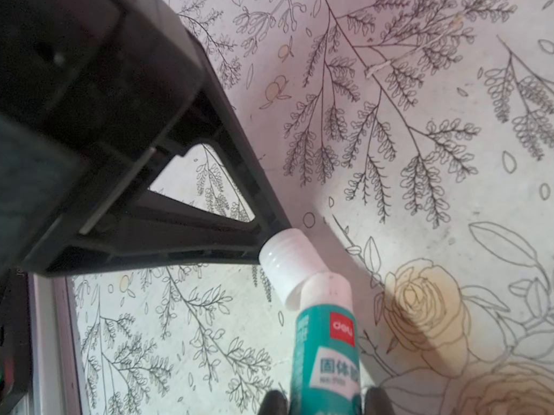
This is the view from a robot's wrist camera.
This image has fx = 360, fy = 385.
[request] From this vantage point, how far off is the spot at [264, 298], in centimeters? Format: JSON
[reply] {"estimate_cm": 15.1}
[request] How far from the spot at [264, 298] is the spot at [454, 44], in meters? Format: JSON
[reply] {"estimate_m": 0.117}
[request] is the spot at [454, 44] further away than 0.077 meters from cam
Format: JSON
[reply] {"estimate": true}
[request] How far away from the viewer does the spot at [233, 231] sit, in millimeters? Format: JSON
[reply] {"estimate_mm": 123}
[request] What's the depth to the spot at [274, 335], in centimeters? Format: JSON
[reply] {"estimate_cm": 14.3}
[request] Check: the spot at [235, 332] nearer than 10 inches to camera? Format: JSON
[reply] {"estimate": true}
